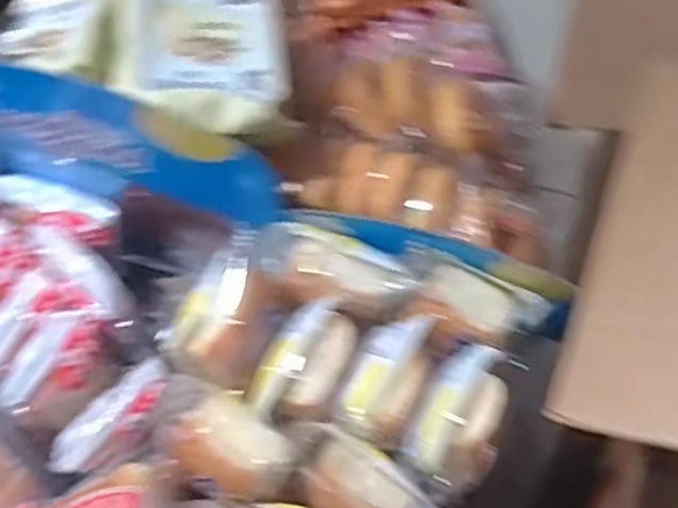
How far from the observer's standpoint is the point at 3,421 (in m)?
0.57

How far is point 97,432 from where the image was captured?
57.0cm

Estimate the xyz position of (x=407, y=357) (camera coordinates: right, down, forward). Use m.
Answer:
(0.052, 0.080, 0.566)

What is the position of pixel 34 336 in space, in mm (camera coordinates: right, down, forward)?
(-247, 69, 608)

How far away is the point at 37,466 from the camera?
0.56 m

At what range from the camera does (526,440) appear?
1.45m

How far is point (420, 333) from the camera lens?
1.864ft

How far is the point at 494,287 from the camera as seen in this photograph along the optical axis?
593mm

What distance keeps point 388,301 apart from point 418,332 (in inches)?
1.73

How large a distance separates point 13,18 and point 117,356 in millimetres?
310

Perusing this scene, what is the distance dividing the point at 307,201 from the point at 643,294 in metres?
0.27

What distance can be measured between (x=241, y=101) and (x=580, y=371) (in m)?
0.30

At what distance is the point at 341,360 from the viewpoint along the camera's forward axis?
572mm

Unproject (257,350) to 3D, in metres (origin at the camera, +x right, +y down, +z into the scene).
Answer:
(-0.061, 0.074, 0.558)

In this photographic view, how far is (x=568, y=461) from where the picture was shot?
55.32 inches

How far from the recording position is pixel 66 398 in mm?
599

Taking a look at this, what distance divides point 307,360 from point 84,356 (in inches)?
7.43

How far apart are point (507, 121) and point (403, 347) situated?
0.28 meters
